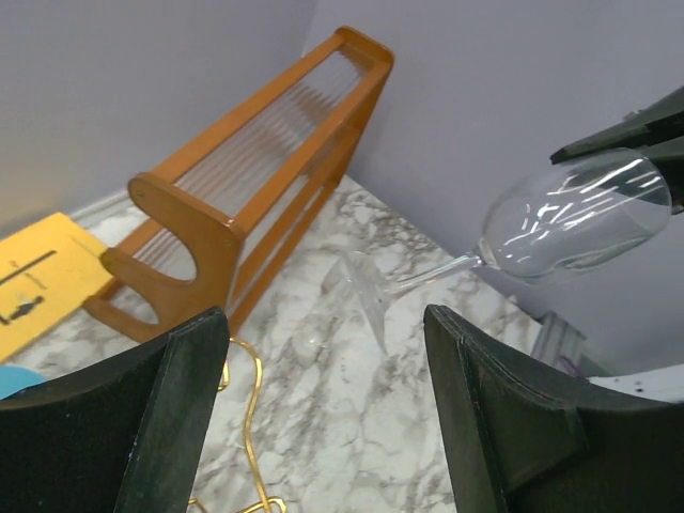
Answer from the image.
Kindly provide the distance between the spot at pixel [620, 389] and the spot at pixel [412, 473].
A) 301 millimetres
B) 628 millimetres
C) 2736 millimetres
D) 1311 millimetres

A

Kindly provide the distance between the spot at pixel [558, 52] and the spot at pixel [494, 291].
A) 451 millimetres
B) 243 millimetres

A

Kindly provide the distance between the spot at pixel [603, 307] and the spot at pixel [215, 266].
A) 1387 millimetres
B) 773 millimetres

B

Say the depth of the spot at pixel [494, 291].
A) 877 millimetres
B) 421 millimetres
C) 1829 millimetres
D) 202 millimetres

A

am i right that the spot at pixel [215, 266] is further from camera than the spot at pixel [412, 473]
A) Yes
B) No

B

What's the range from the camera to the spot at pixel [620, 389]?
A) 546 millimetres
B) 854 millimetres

A

